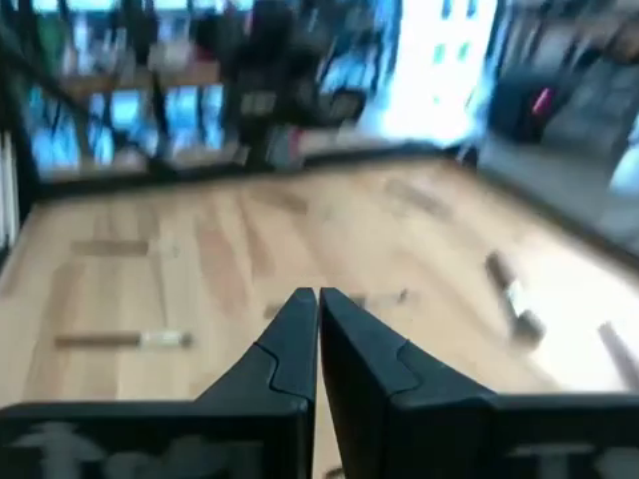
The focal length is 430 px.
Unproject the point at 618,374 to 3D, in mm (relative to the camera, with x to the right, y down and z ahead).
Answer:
(260, 118, 401)

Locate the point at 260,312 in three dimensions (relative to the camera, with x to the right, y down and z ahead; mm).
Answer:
(-62, 75, 447)

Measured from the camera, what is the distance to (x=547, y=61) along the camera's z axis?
3604mm

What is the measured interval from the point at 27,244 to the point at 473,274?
1.843 feet

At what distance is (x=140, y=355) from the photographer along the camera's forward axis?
385mm

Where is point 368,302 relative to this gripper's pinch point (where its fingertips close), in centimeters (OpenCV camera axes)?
(4.9, 4.9, 36.0)

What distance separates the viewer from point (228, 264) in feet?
1.703

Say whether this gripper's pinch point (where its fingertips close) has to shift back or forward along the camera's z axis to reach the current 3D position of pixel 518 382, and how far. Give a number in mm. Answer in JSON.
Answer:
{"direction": "forward", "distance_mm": 277}

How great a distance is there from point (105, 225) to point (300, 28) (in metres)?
0.369

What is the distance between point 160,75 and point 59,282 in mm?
1264

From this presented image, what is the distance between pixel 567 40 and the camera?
11.204 feet

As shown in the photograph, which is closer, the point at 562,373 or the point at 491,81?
the point at 562,373

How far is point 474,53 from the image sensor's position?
4285 mm

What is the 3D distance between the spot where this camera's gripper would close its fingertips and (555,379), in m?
0.362

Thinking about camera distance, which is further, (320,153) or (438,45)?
(438,45)

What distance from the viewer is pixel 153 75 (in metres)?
1.519

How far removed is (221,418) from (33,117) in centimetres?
70.5

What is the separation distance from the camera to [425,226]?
61.9 cm

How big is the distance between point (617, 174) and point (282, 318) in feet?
11.847

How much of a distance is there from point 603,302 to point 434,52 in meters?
4.397

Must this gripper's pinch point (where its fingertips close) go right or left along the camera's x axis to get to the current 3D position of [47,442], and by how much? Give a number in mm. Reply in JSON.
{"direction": "left", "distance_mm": 22}

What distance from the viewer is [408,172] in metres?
0.787

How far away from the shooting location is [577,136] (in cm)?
344.6

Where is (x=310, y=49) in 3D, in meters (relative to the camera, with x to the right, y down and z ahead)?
(-0.012, -0.236, 0.539)

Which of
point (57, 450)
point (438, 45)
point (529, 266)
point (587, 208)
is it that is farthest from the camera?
point (438, 45)

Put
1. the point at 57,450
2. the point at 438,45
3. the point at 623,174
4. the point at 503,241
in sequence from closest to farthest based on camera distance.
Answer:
the point at 57,450 < the point at 503,241 < the point at 623,174 < the point at 438,45
